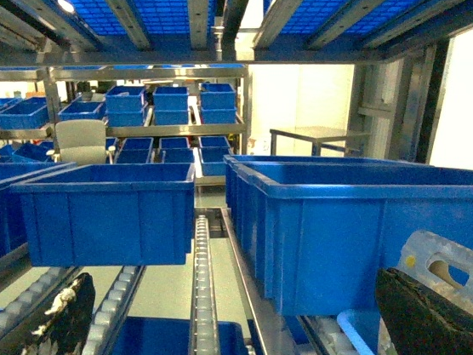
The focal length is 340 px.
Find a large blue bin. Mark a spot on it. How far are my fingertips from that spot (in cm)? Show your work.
Where the fingertips would meet: pixel (239, 281), depth ≈ 10.0 cm
Large blue bin: pixel (126, 214), depth ≈ 66.0 cm
Forward = object depth − fingertip depth = 66.0 − 10.0 = 56.0 cm
Right of the fingertips ≈ -17.0 cm
Down from the fingertips ≈ -0.1 cm
Straight-line distance = √(forward² + right² + down²) = √(56.0² + (-17.0)² + (-0.1)²) = 58.5 cm
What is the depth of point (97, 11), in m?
0.751
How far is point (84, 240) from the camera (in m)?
0.670
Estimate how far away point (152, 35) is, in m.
0.903
